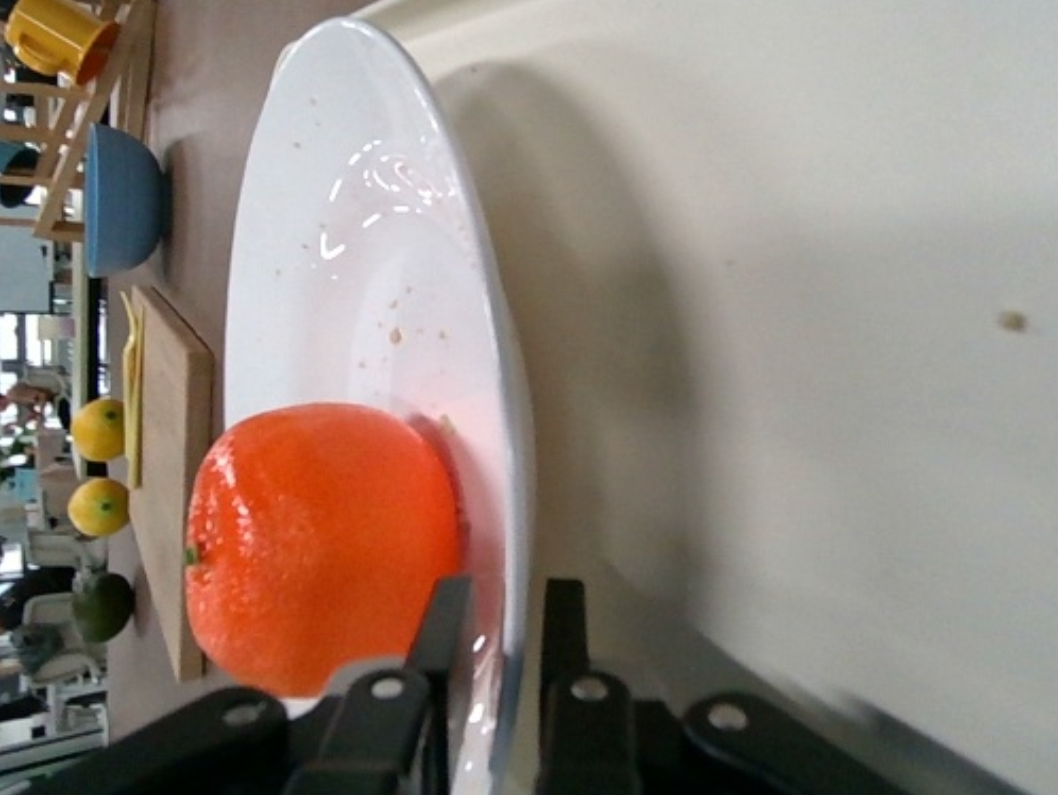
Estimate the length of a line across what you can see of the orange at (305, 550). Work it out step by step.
True size ≈ 6.5 cm
Endpoints: (188, 550), (464, 550)
Apparent size = 464 − 188 = 276 px
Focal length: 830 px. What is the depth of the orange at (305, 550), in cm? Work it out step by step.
Depth = focal length × true size / apparent size = 830 × 6.5 / 276 = 19.5 cm
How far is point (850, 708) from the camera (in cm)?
11.7
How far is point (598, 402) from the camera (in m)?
0.171
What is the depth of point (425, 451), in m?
0.209
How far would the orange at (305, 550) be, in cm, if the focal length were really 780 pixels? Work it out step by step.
Depth = focal length × true size / apparent size = 780 × 6.5 / 276 = 18.4 cm
